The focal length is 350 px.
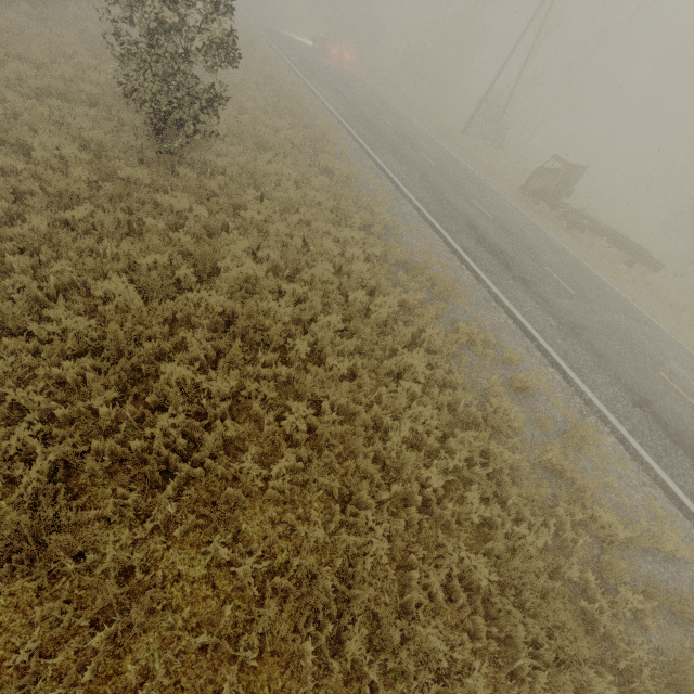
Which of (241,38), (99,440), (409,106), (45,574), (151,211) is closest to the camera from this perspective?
(45,574)

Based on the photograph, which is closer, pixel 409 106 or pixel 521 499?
pixel 521 499

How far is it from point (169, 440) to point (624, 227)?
2683 centimetres

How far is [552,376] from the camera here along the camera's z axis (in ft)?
29.0

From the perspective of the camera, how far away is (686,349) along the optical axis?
1226 centimetres

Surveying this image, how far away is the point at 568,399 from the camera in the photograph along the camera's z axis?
8430mm

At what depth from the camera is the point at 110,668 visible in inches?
136

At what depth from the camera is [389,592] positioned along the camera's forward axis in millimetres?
4652

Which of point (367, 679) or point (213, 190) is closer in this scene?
point (367, 679)

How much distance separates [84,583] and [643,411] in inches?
450

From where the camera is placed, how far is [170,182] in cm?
945

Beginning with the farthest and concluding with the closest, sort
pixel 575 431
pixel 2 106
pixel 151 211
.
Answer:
pixel 2 106
pixel 151 211
pixel 575 431

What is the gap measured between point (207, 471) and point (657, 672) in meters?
6.47

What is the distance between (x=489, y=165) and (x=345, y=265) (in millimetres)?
17850

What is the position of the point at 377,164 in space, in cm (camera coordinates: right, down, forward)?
(139, -824, 1566)

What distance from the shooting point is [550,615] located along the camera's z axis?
177 inches

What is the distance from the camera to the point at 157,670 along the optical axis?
11.6ft

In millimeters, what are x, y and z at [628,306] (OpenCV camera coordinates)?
(10694, -1545, 13188)

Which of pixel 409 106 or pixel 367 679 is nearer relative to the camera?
pixel 367 679

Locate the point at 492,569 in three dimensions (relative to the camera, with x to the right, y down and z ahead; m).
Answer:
(2.06, 3.14, 4.89)

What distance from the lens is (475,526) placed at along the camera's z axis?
565 cm

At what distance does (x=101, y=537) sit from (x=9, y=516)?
866 mm
